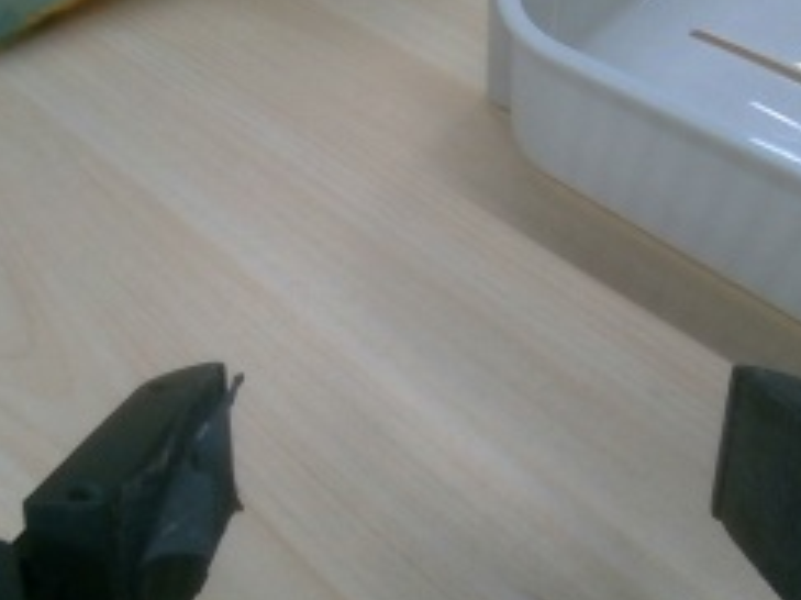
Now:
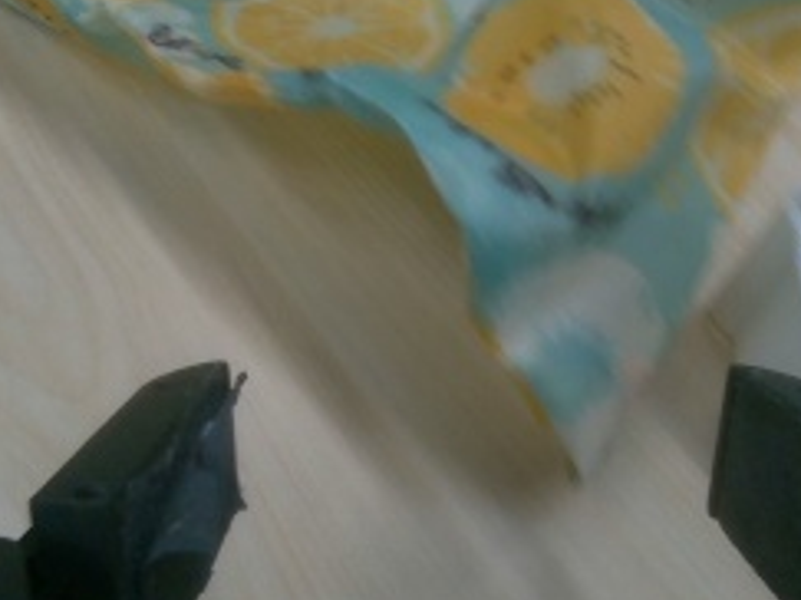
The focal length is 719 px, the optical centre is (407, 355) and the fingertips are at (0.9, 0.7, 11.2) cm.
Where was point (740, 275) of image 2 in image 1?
[491, 50]
